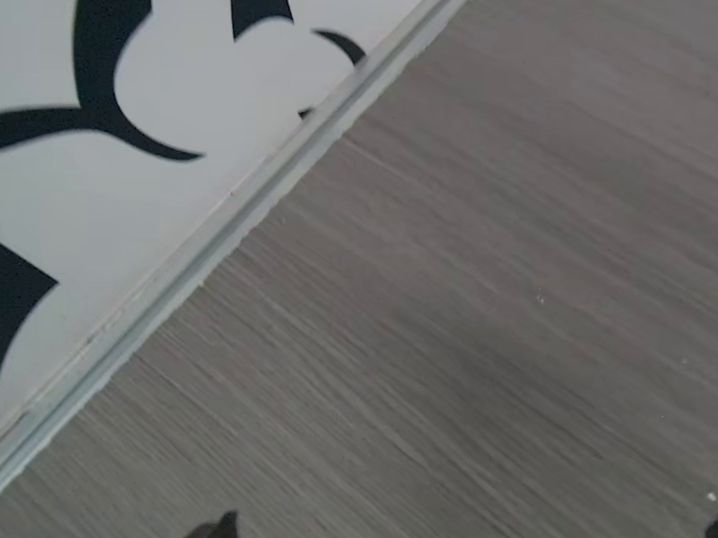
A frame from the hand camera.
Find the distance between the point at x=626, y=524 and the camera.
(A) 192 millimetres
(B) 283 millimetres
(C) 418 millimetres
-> (A) 192 millimetres
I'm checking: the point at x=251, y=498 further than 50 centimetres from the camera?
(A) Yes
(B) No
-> (B) No
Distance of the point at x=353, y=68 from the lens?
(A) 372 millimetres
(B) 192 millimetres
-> (A) 372 millimetres
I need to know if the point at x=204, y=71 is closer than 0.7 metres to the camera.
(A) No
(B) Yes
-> (B) Yes
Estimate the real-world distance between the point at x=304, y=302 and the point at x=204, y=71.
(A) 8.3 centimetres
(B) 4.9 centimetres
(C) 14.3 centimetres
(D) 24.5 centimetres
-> (C) 14.3 centimetres
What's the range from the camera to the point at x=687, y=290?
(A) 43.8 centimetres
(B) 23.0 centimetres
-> (B) 23.0 centimetres
